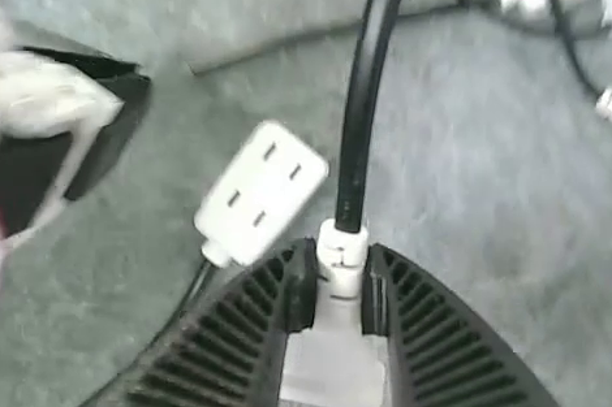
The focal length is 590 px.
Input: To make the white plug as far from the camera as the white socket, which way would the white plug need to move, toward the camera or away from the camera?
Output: away from the camera
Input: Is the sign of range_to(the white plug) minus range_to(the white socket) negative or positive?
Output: negative
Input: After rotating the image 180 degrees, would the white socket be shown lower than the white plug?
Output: yes
